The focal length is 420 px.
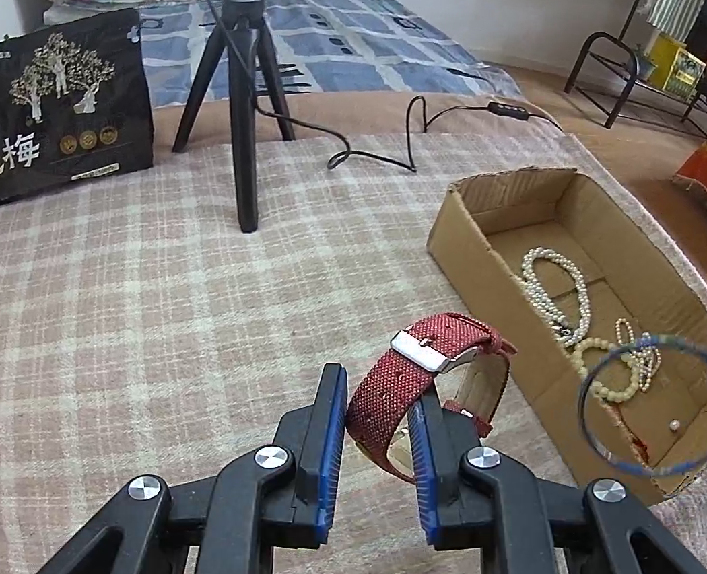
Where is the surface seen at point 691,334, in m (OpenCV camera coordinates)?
(0.288, 0.044, 0.268)

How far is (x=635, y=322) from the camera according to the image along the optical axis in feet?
1.031

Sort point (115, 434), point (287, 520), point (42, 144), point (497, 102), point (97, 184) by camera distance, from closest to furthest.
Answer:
point (287, 520)
point (115, 434)
point (42, 144)
point (97, 184)
point (497, 102)

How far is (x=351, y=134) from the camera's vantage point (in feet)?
1.380

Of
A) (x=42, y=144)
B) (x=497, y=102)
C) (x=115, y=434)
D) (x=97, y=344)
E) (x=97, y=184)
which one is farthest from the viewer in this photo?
(x=497, y=102)

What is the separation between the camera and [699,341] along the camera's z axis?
10.24 inches

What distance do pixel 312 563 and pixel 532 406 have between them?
16.9 cm

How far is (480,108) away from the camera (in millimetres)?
523

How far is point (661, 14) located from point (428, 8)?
111.2 cm

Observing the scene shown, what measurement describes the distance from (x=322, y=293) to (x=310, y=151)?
172 mm

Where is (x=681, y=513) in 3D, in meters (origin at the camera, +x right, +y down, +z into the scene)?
(0.243, 0.175, 0.205)

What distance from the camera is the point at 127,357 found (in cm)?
23.0

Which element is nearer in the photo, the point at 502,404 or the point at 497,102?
the point at 502,404

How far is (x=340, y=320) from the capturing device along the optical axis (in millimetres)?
275

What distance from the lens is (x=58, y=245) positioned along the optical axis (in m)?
0.272

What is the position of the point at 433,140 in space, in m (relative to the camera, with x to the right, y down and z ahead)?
(0.089, -0.164, 0.441)

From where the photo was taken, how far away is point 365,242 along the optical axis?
1.065ft

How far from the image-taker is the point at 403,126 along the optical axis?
45.3 centimetres

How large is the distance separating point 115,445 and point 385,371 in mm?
177

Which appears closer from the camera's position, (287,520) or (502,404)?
(287,520)

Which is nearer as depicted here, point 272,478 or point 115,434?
point 272,478

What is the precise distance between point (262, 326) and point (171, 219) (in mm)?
127

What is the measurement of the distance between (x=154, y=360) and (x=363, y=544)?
0.161 meters
